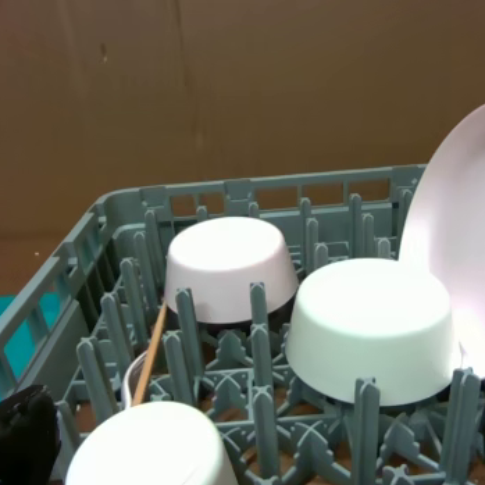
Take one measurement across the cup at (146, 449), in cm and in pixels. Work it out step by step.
Real size ≈ 5.5 cm
Edges: (78, 449), (225, 449)
Size in pixels = 225 − 78 = 147 px
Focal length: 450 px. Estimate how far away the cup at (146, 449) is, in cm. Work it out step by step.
Depth = focal length × real size ÷ size in pixels = 450 × 5.5 ÷ 147 = 16.8 cm
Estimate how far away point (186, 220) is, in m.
0.508
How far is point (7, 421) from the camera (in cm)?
7.8
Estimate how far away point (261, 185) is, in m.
0.499
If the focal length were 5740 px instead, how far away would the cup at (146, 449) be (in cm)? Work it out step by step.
Depth = focal length × real size ÷ size in pixels = 5740 × 5.5 ÷ 147 = 214.8 cm
